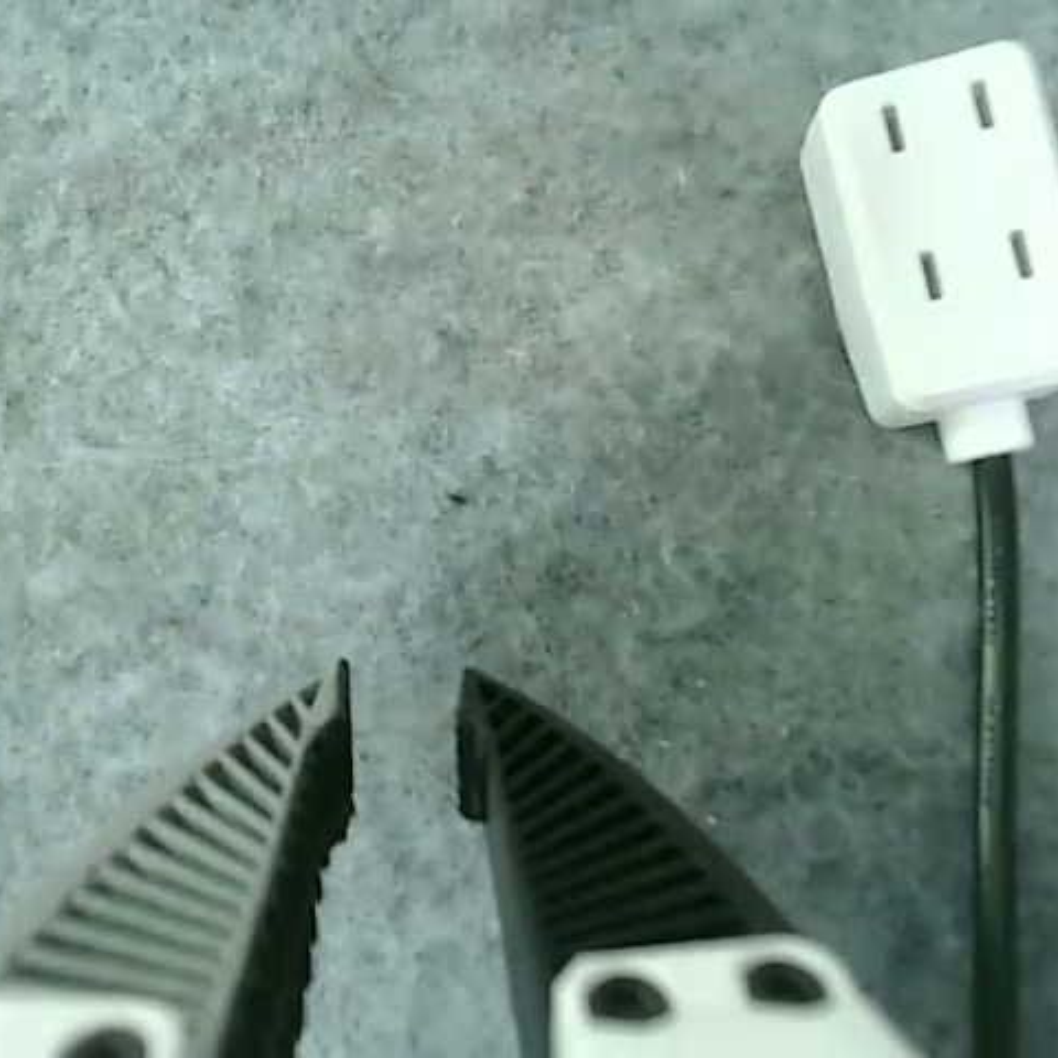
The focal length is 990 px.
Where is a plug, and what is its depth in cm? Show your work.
Pixel: (946, 225)
Edges: (908, 67), (1003, 449)
Span in the image = √((1003 - 908)² + (449 - 67)²) = 394 px
Actual span ≈ 5.6 cm
Distance from the camera = focal length · actual span / span in the image = 990 · 5.6 / 394 = 14.1 cm
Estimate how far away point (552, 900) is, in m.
0.090
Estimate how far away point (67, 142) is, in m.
0.194
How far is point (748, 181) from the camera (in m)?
0.167
